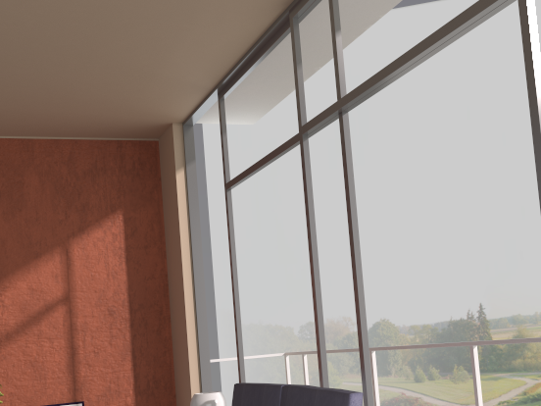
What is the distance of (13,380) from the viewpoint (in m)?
7.50

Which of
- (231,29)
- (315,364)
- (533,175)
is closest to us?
(231,29)

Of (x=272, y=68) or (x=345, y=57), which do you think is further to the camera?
(x=345, y=57)

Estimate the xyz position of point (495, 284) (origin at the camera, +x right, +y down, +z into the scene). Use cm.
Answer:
(608, 220, 2300)

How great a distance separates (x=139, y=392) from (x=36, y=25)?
3.67 meters

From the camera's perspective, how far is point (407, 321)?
77.8 feet

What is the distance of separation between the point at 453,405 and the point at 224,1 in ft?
64.7

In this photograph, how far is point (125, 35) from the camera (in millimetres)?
5621

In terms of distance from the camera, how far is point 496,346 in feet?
74.7

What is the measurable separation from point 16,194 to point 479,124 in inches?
705

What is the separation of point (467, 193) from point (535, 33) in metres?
21.0

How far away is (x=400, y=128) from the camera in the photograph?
24.5 m

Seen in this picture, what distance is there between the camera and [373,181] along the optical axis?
967 inches

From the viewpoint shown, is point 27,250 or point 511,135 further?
point 511,135

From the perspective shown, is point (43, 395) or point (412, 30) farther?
point (412, 30)

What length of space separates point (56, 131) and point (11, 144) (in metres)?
0.41

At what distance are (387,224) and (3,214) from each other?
17463 millimetres

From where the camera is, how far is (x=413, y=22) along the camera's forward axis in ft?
81.2

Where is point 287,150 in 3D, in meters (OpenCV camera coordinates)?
(0.11, -0.33, 5.54)

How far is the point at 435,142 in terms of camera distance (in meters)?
24.1

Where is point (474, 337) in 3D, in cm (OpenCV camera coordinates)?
(553, 365, 2302)

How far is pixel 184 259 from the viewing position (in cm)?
757

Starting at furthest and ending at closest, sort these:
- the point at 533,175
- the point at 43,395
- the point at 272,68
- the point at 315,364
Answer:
the point at 315,364 → the point at 533,175 → the point at 43,395 → the point at 272,68
